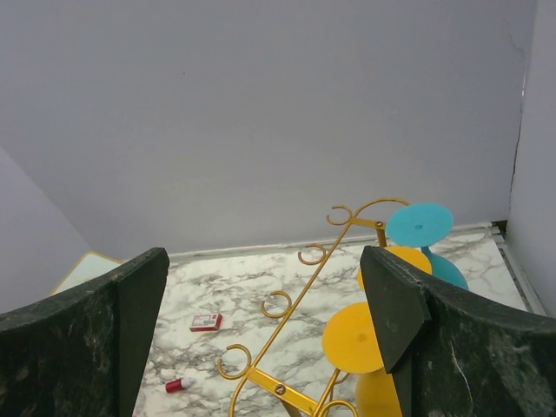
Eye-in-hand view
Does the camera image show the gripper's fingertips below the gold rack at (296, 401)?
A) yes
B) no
B
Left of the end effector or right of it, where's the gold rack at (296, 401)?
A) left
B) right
B
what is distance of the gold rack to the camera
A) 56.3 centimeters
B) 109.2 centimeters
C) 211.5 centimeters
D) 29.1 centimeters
D
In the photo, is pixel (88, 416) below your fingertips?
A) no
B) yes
B
